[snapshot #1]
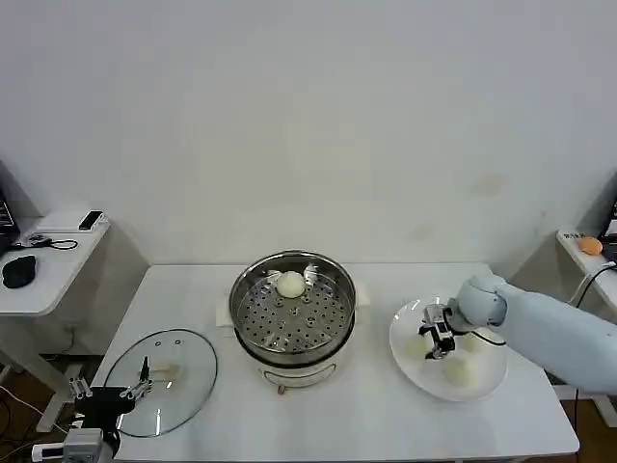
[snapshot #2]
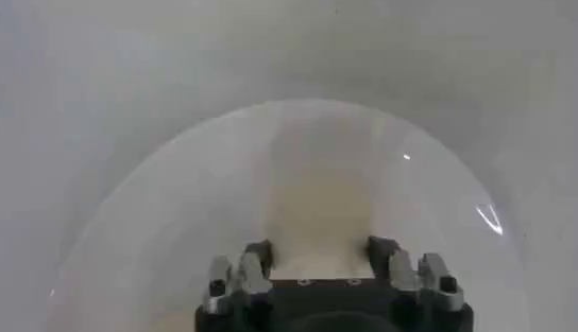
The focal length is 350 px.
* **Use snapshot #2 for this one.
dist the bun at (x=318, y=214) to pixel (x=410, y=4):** 0.172 m
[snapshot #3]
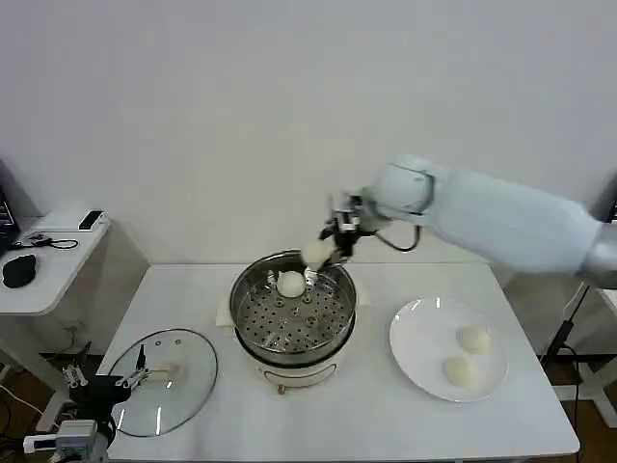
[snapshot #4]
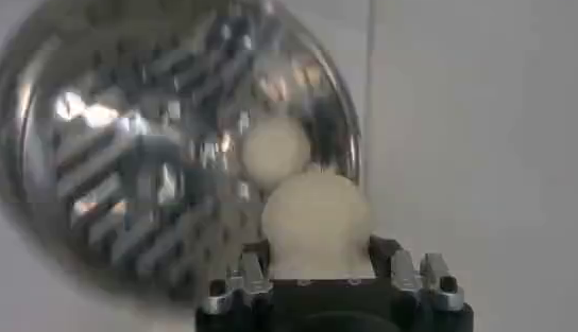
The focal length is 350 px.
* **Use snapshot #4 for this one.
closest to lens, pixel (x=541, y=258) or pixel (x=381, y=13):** Pixel (x=541, y=258)
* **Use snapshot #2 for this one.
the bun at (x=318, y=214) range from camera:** 0.228 m
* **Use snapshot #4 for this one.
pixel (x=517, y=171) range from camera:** 0.376 m
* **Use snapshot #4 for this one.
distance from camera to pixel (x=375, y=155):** 0.607 m
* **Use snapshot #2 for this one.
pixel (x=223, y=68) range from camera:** 0.229 m
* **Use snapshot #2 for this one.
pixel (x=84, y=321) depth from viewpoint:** 0.206 m
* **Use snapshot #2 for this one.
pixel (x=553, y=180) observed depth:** 0.270 m
